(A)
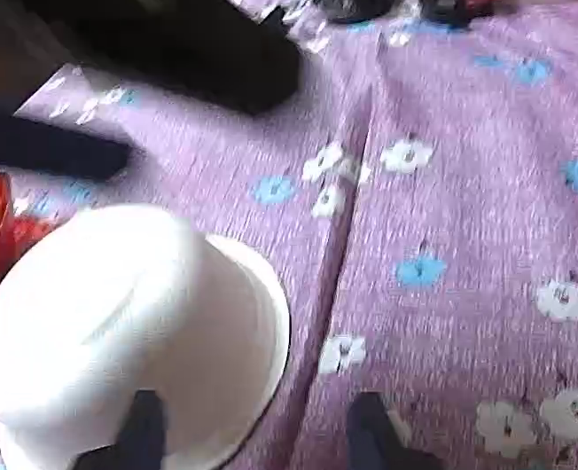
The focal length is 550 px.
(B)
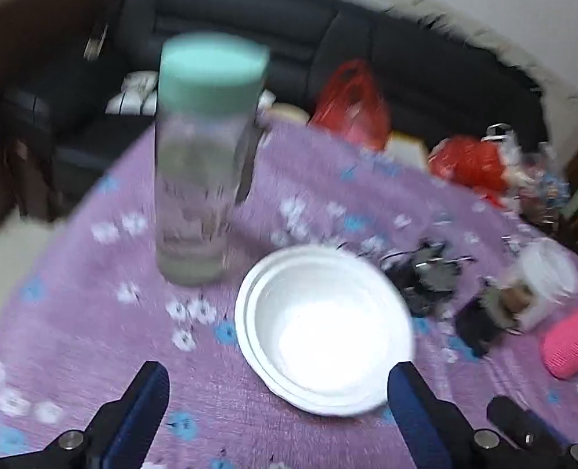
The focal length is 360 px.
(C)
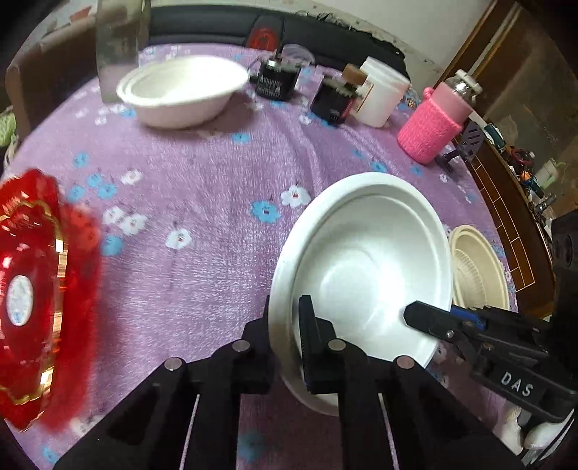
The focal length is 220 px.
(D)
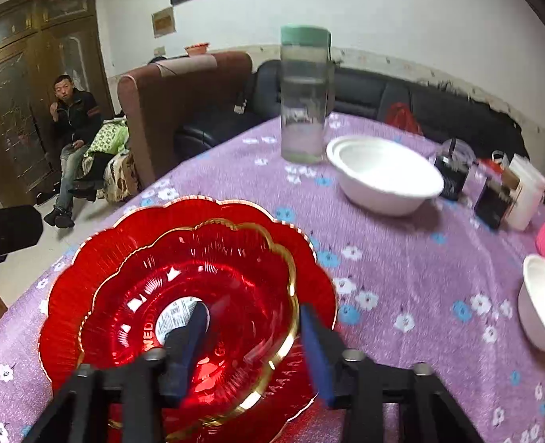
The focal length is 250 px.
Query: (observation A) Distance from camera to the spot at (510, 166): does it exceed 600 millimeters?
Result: no
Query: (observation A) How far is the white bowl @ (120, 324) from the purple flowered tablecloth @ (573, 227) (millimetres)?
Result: ~183 millimeters
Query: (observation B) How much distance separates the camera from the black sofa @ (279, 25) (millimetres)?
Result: ~1125 millimeters
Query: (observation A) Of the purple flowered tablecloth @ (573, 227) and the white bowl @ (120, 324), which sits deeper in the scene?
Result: the purple flowered tablecloth
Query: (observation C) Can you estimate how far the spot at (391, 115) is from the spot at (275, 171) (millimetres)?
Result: ~372 millimeters
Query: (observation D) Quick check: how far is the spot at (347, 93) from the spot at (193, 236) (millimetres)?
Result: ~1362 millimeters
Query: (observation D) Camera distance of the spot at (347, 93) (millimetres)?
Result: ~1216 millimeters
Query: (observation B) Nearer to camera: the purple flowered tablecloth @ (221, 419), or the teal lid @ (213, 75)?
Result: the teal lid
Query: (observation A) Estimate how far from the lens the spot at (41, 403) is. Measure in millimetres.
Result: ~154 millimeters
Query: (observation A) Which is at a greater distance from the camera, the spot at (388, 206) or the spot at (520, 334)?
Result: the spot at (388, 206)
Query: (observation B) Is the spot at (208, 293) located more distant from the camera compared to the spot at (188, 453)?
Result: yes
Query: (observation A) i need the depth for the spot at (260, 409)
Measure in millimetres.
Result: ~194 millimeters
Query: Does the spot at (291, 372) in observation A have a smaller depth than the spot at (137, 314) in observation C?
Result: no
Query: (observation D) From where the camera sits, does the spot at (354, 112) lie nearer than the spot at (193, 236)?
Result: no
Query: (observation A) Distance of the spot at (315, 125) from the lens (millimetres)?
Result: ~325 millimeters
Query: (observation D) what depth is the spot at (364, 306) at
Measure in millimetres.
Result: ~175 millimeters
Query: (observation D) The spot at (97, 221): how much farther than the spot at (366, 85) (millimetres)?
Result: ~300 millimeters
